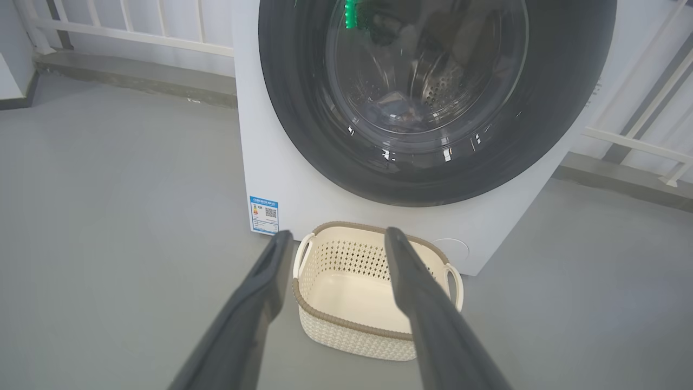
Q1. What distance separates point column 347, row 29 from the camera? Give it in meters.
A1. 0.389 meters

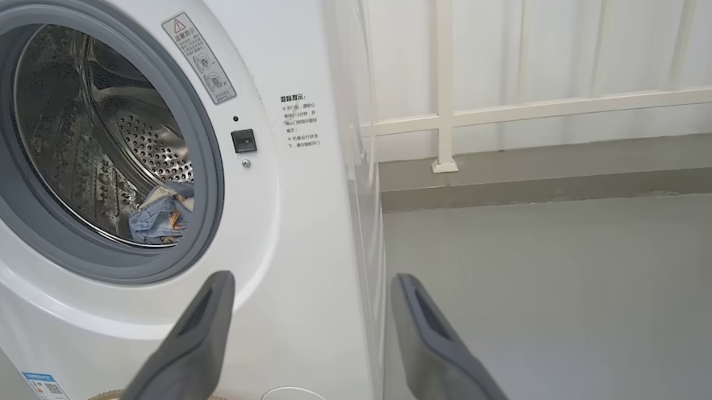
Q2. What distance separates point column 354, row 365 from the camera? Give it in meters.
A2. 0.453 meters

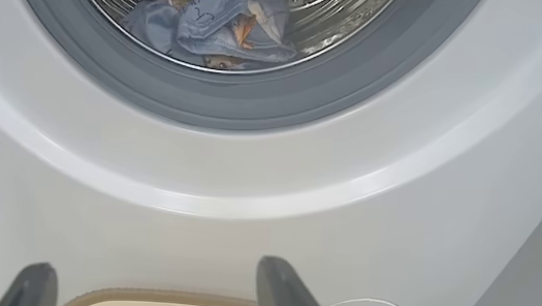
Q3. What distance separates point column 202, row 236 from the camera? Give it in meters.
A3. 0.426 meters

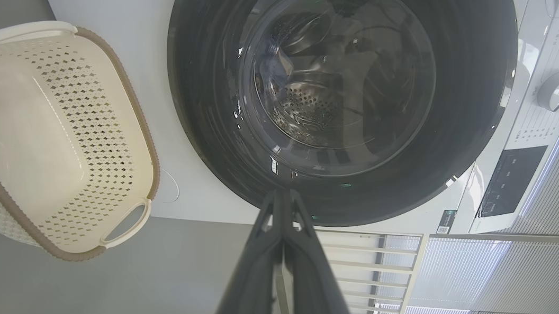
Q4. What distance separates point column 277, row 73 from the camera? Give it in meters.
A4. 0.399 meters

